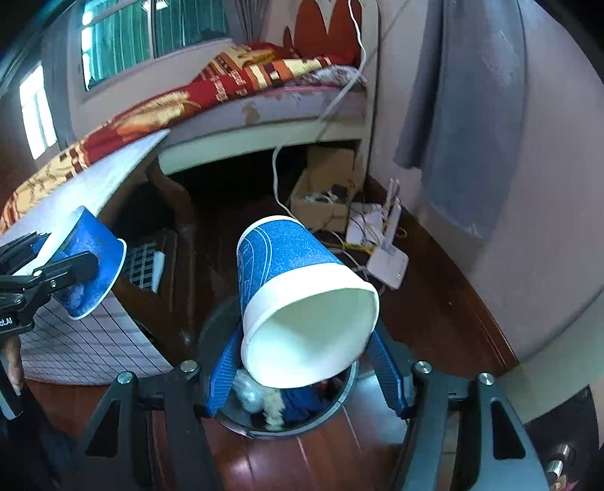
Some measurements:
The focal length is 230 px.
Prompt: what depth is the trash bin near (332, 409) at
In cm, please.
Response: It's 24.1 cm away.

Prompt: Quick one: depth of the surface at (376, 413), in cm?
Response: 42.2 cm.

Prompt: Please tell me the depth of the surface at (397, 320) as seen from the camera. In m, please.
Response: Roughly 0.581 m.

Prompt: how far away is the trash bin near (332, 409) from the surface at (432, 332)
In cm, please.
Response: Close to 43.8 cm.

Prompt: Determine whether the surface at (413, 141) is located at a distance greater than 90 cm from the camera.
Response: no

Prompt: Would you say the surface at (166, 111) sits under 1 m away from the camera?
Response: yes

